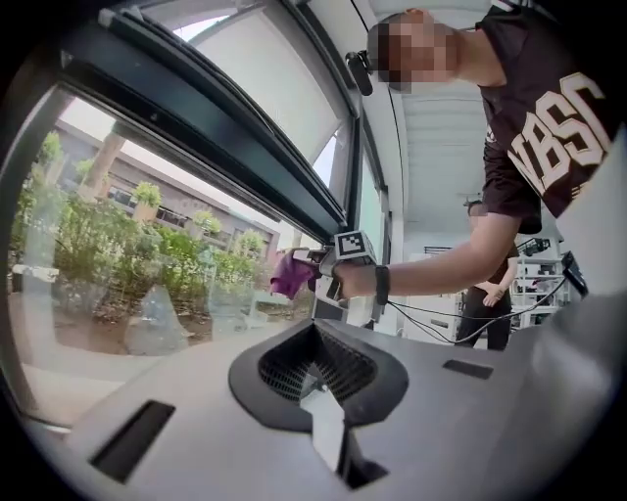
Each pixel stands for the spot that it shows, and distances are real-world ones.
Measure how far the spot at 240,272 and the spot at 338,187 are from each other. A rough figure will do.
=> 49 centimetres
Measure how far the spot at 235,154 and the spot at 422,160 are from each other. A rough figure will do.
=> 257 centimetres
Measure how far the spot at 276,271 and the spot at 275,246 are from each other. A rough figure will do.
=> 9 centimetres
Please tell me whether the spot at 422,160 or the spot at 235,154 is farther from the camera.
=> the spot at 422,160
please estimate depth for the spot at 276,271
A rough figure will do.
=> 35 centimetres
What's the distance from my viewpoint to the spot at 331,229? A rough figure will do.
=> 49 centimetres
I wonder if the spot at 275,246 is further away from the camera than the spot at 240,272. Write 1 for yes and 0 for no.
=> 1
